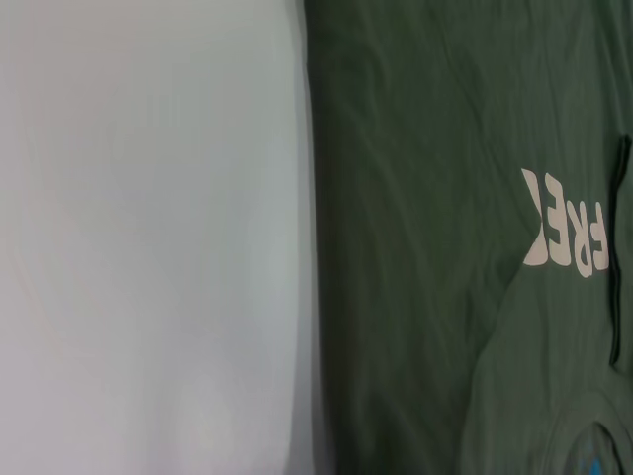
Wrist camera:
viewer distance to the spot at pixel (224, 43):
18.3 cm
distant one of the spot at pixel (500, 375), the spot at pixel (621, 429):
the spot at pixel (621, 429)
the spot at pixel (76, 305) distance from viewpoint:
13.7 cm
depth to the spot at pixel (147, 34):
16.2 cm
